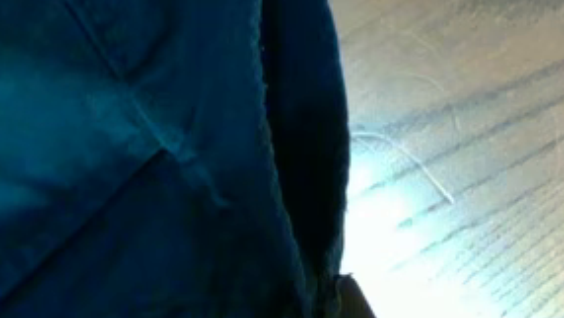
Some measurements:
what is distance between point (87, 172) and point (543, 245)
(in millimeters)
Around 178 mm.
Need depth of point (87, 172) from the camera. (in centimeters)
Around 20.1 cm.
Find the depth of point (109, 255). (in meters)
Around 0.205 m.
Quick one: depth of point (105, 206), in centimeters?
Around 20.5 cm.
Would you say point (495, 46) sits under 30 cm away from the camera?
Yes.
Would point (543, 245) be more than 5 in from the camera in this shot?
Yes.
